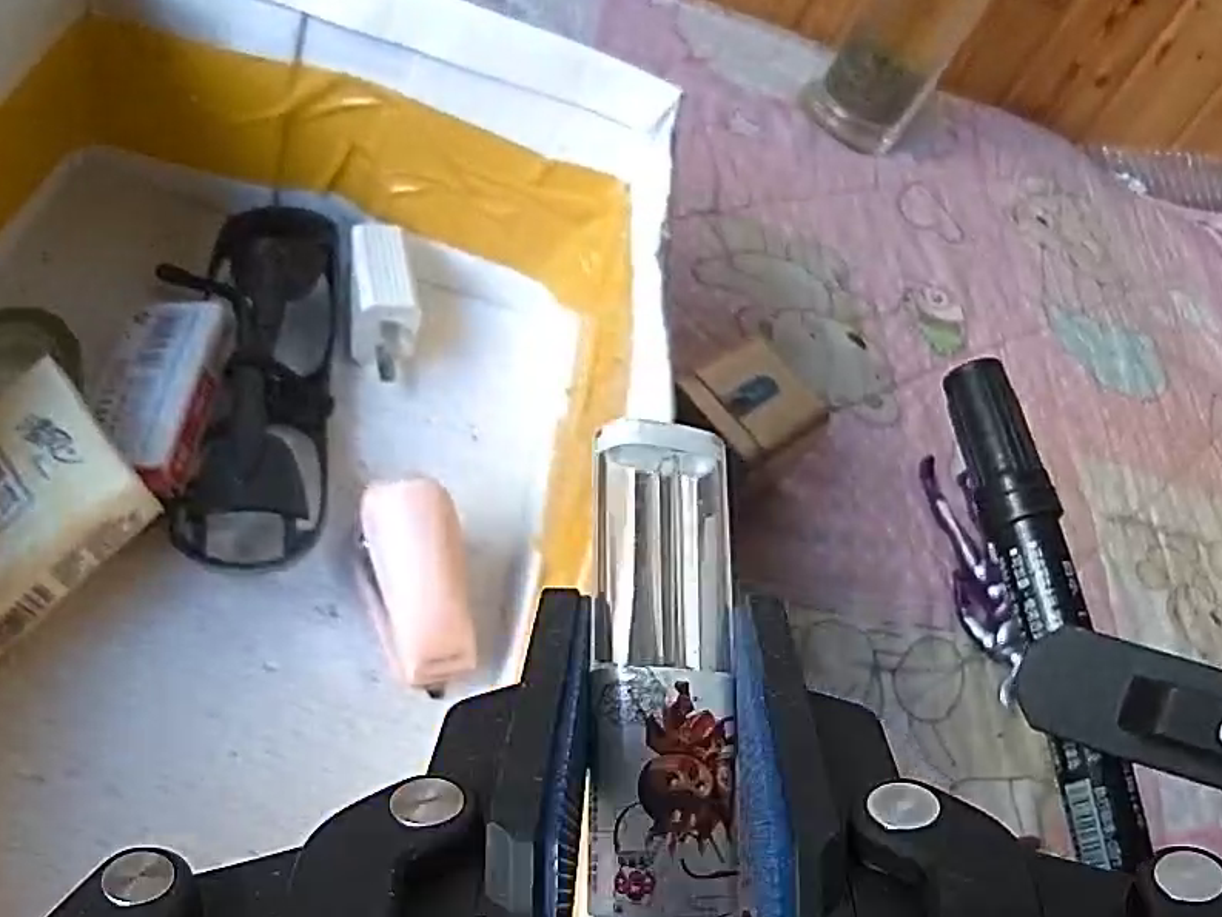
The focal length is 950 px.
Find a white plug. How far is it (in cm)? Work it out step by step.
Position in the image: (378, 253)
Endpoints: (384, 224), (384, 379)
Size in the image = 379 - 224 = 155 px
True size ~ 5.7 cm
Distance from the camera = focal length * true size / size in the image = 950 * 5.7 / 155 = 34.9 cm
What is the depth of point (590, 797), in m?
0.108
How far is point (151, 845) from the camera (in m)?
0.206
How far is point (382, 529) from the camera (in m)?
0.259
